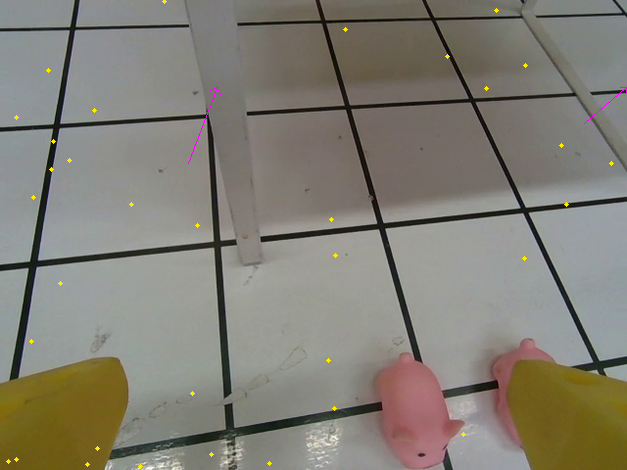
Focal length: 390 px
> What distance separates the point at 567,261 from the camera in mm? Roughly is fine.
241 millimeters
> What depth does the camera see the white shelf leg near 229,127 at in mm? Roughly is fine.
127 millimeters
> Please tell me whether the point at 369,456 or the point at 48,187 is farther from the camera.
the point at 48,187
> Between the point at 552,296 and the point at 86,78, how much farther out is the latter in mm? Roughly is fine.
47 millimeters
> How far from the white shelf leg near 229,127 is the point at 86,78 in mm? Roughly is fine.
215 millimeters
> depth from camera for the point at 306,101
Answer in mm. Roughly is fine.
284 millimeters
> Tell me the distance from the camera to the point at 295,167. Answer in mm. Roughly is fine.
255 millimeters
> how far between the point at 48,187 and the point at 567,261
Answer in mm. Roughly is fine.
324 millimeters
